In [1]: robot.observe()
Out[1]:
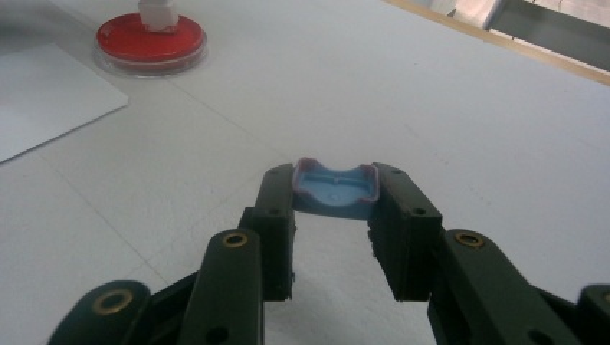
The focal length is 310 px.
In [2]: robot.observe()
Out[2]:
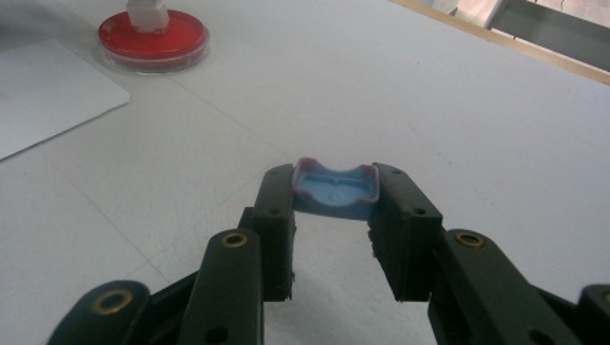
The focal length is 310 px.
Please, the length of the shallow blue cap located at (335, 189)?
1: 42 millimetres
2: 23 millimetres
2
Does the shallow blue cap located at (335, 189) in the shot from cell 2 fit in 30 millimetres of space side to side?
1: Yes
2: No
1
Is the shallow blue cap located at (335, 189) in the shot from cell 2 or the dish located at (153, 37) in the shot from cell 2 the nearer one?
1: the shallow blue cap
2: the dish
1
